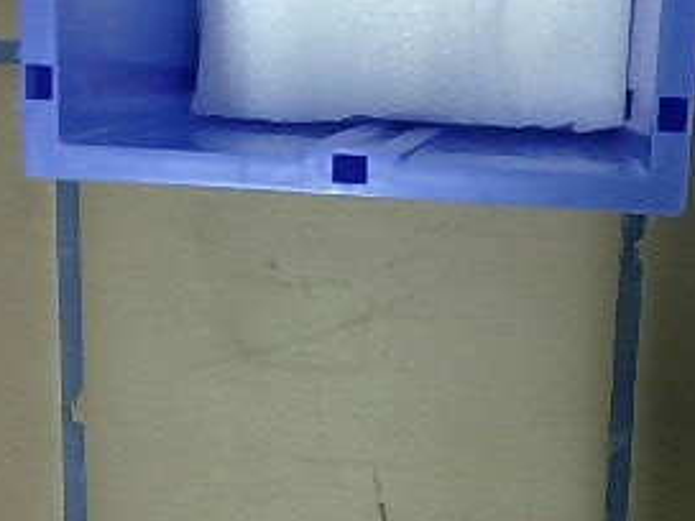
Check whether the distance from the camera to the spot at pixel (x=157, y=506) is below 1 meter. Yes.
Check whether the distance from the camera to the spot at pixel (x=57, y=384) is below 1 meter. Yes.
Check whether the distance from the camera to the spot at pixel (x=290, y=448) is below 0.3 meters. No.
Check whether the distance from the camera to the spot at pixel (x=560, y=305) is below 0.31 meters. No.
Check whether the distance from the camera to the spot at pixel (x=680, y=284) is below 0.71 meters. Yes.
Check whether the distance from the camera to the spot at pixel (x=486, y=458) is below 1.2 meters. Yes.
